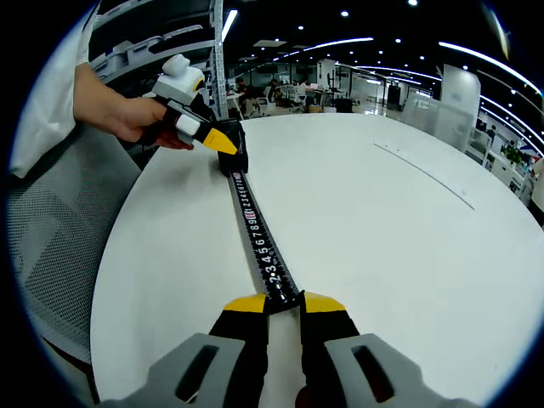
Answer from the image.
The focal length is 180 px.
what is distance of the spot at 222,232 to the camera
(Unit: inches) Roughly is fine.
=> 7 inches
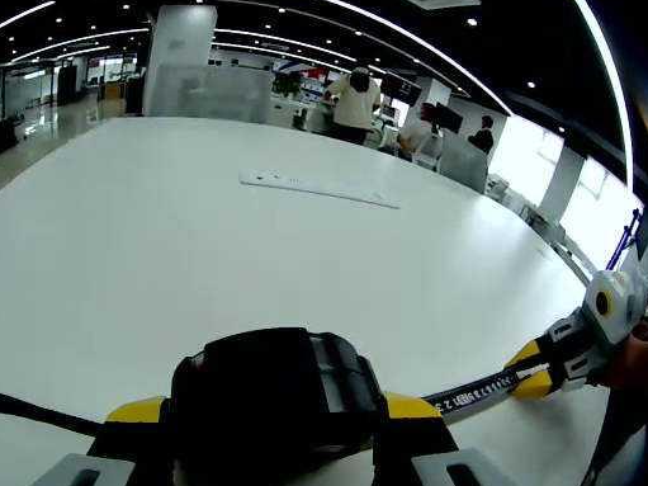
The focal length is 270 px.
what is distance of the spot at 487,102 to the camera
(Unit: inches) Roughly is fine.
=> 207 inches
